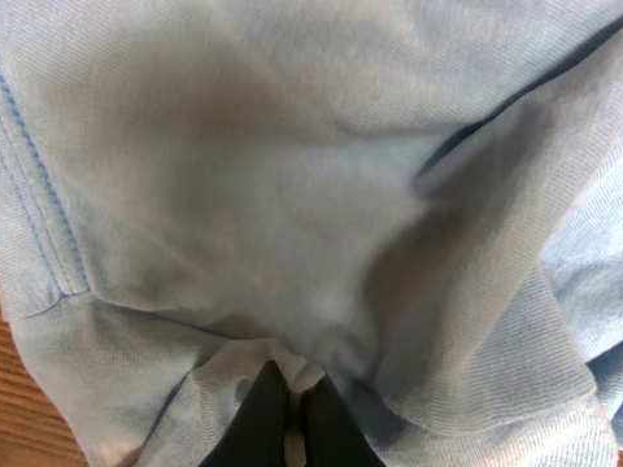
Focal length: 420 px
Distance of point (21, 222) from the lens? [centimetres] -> ~10.8 centimetres
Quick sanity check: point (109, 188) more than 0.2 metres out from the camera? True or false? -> false
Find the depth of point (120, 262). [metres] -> ~0.115 metres
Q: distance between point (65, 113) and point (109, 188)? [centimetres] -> ~2.1 centimetres
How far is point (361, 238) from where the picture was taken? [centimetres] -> ~11.6 centimetres
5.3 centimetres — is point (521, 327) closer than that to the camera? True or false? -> false
